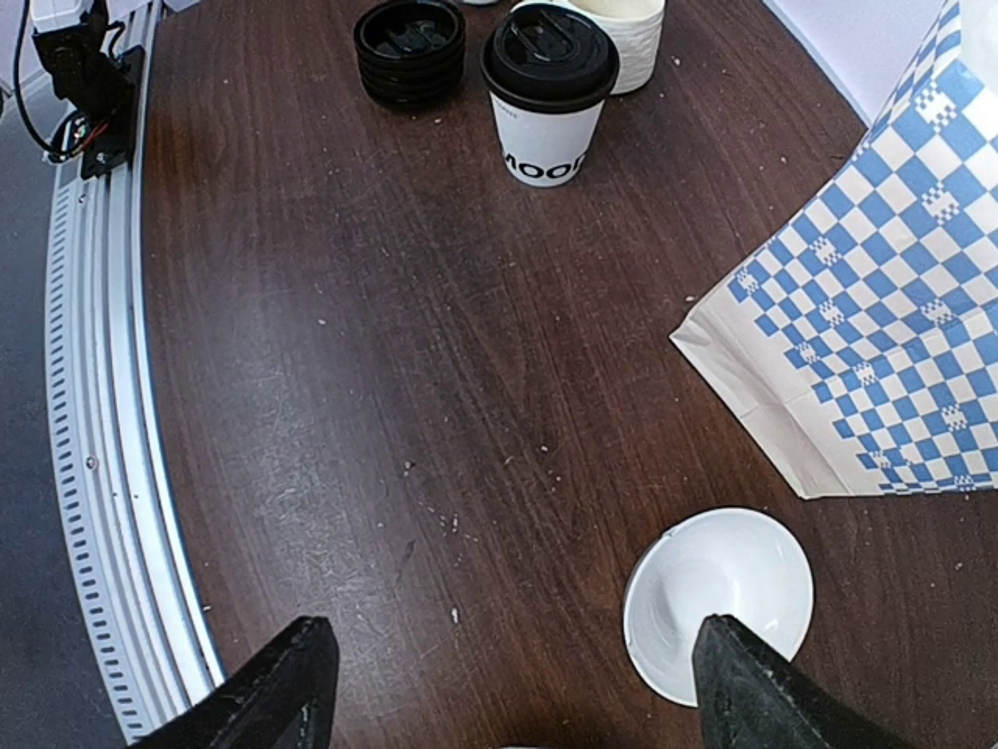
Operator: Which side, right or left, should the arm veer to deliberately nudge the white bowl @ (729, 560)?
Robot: right
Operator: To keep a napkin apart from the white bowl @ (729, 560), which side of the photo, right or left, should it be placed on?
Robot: left
